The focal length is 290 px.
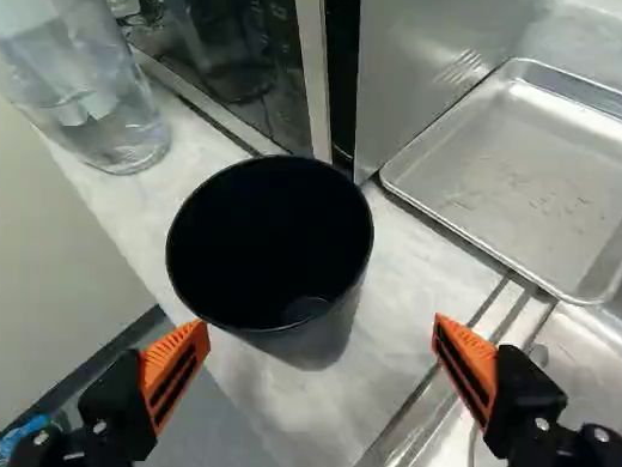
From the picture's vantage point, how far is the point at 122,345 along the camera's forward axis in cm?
114.9

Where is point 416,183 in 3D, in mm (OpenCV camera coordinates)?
(125, -57, 338)

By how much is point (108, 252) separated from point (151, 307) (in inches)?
14.31

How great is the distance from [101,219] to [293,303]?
281mm

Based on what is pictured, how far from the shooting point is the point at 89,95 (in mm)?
325

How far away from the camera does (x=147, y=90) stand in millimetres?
371

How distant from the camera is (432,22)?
9.21 inches

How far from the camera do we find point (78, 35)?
0.286m

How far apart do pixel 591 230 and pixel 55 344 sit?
1.366 metres

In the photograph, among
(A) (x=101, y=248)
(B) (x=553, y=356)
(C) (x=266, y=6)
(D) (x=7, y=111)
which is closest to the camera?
(C) (x=266, y=6)

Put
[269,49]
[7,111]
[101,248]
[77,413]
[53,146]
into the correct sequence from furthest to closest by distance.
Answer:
[77,413]
[101,248]
[7,111]
[53,146]
[269,49]

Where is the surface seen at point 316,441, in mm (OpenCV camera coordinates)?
(4, 166, 214)

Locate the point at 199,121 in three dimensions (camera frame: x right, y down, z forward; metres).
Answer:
(-0.169, -0.169, 0.454)

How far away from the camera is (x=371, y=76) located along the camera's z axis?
219mm

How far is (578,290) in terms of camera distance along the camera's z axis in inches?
9.49

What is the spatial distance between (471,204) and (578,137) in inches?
7.52

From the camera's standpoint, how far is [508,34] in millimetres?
366

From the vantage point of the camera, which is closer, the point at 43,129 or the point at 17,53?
the point at 17,53

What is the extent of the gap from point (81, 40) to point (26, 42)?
0.044m

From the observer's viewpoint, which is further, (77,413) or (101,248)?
(77,413)

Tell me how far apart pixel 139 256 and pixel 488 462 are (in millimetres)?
407

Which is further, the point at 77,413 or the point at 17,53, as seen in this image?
the point at 77,413

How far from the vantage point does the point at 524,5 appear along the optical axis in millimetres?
351
